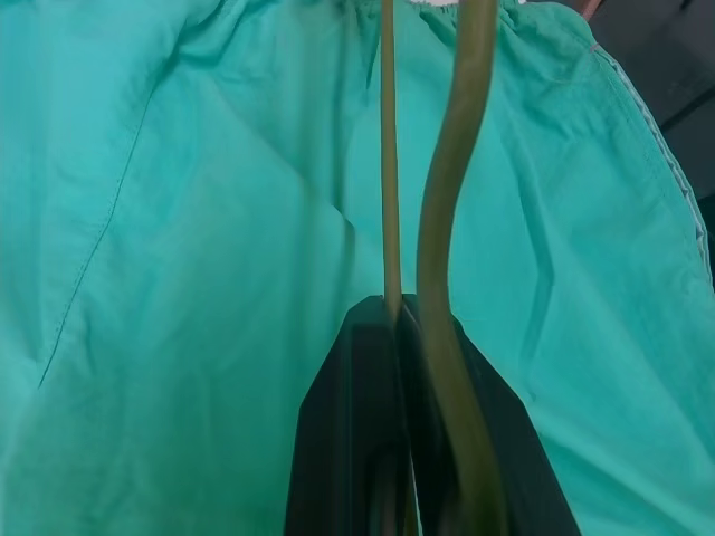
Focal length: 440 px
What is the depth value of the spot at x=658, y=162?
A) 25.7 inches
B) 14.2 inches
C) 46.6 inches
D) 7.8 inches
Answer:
D)
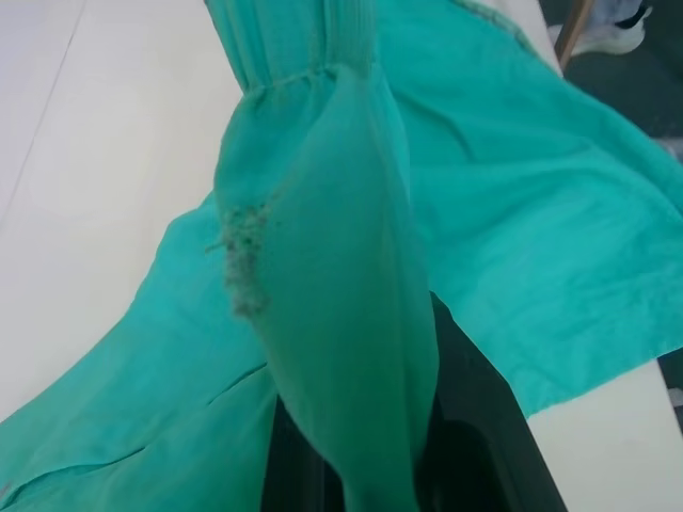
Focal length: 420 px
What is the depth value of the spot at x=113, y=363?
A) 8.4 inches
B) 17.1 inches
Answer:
A)
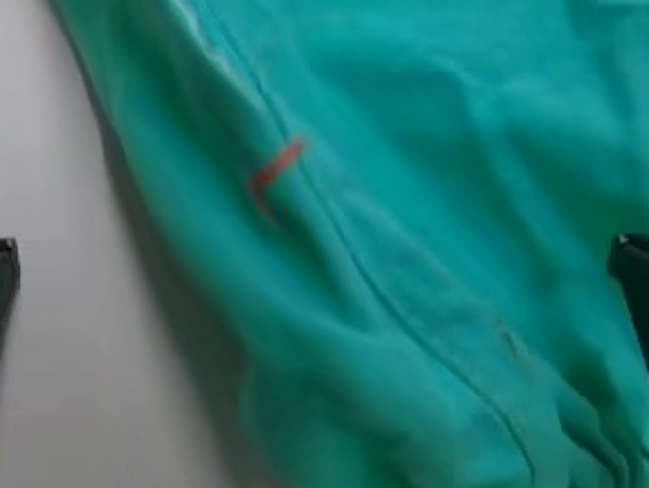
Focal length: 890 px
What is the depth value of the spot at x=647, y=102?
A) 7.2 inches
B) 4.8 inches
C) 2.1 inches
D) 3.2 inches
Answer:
B)
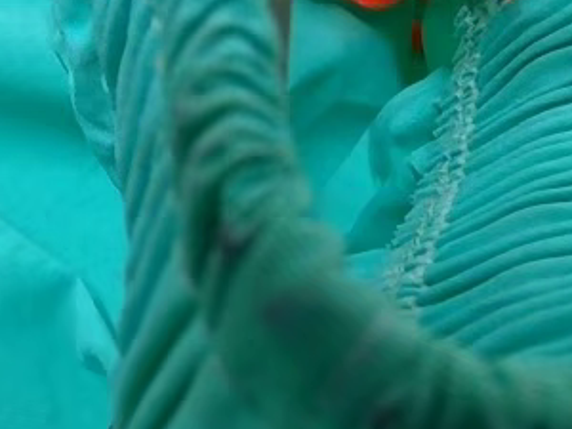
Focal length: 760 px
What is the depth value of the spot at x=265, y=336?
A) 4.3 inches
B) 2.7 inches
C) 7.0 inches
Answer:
B)
